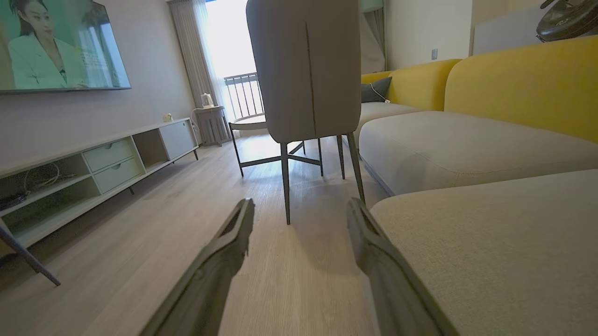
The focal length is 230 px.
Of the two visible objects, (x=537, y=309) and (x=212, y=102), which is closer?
(x=537, y=309)

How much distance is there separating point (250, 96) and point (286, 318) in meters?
3.477

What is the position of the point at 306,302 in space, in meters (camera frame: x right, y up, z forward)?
(0.025, -0.417, 0.698)

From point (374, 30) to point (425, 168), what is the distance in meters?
3.130

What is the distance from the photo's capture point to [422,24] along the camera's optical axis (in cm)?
218.6

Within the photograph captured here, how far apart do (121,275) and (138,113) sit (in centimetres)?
197.6

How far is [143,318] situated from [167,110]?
105.79 inches

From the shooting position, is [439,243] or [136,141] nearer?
[439,243]

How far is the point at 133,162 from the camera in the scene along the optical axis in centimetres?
175.5

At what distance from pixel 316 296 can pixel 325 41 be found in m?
0.850

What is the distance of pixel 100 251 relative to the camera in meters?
1.176

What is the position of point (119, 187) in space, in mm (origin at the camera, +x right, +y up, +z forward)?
(-1271, -153, 1616)

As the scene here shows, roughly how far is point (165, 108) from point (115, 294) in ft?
8.151

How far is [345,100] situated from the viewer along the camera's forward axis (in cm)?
92.3

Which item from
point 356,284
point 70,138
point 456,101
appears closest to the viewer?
point 356,284

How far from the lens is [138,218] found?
1480mm

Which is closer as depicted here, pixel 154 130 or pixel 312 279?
pixel 312 279

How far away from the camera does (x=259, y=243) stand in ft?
3.346

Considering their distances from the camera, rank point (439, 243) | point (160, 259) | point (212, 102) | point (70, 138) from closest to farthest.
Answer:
point (439, 243), point (160, 259), point (70, 138), point (212, 102)

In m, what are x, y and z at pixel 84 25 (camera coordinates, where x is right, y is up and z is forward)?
(-1.803, 1.184, 1.860)

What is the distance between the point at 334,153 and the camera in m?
2.060

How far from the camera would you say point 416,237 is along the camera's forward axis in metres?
0.384

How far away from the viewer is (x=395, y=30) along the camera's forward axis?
280.8cm
